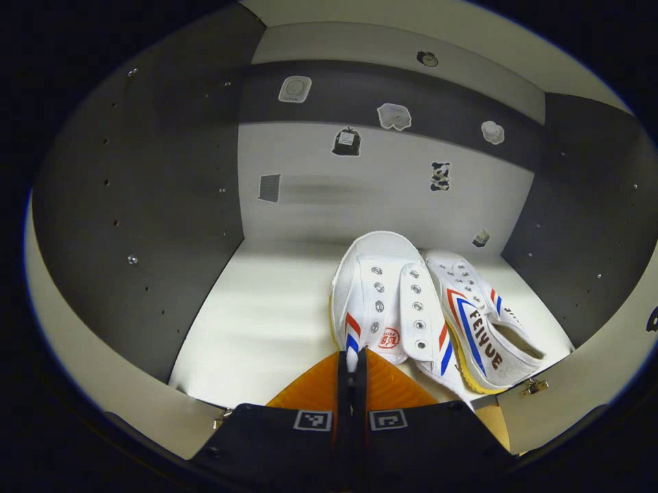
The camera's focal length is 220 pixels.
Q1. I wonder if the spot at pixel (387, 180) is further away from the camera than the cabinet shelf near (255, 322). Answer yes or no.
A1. Yes

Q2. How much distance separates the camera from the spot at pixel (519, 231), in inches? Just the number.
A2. 12.6

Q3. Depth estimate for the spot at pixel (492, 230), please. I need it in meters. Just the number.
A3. 0.354

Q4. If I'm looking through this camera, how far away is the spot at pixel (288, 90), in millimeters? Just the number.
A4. 226

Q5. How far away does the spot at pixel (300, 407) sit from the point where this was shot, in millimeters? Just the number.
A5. 64

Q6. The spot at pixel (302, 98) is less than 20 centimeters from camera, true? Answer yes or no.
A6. No

